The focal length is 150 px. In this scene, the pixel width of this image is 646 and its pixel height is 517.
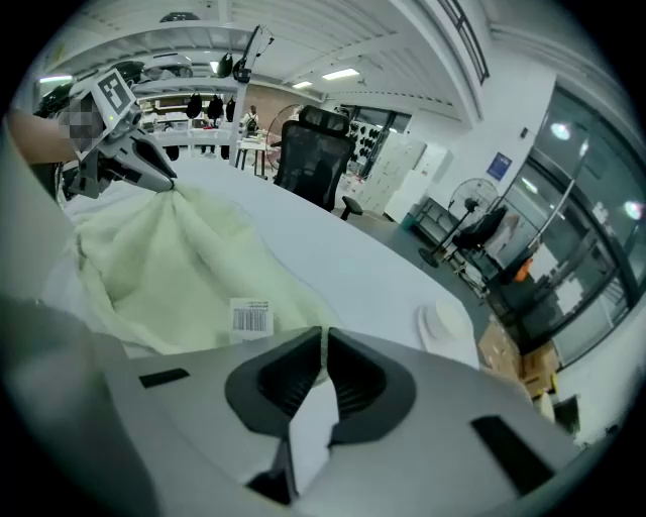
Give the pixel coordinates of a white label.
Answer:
(249, 319)

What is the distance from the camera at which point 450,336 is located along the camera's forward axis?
0.18 metres

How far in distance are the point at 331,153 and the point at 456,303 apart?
1064mm

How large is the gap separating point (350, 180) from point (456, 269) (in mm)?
3030

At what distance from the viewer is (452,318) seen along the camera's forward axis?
19.9 centimetres

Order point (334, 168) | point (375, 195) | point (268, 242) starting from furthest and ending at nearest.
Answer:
1. point (375, 195)
2. point (334, 168)
3. point (268, 242)

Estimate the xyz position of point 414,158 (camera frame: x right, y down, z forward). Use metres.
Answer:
(1.589, -1.755, 2.215)

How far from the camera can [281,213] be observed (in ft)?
1.10

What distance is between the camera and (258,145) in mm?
1911

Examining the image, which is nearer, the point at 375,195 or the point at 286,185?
the point at 286,185

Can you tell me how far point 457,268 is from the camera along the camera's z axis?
6.932 ft

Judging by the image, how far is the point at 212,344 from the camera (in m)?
0.12

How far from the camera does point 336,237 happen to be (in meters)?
0.34

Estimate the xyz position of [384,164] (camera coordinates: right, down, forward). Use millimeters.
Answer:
(1183, -1862, 2693)

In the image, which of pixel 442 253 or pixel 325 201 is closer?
pixel 325 201

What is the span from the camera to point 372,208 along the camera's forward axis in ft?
10.14

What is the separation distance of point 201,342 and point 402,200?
3062 mm

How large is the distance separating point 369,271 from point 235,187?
410 mm
